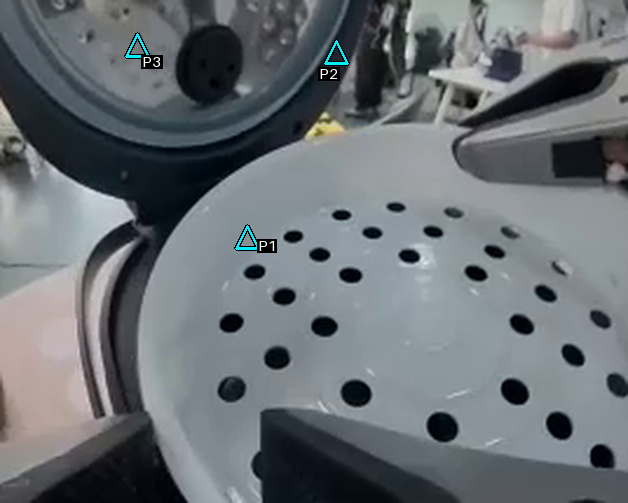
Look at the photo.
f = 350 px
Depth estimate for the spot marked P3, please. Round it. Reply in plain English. Relative to the camera, the spot marked P3 sits at a depth of 0.14 m.
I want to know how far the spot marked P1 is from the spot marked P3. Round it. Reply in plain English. Between the spot marked P1 and the spot marked P3, the distance is 0.12 m.
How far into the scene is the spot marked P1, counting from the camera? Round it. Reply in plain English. The spot marked P1 has a depth from the camera of 0.19 m.
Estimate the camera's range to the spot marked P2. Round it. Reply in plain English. The spot marked P2 appears at a camera distance of 0.25 m.
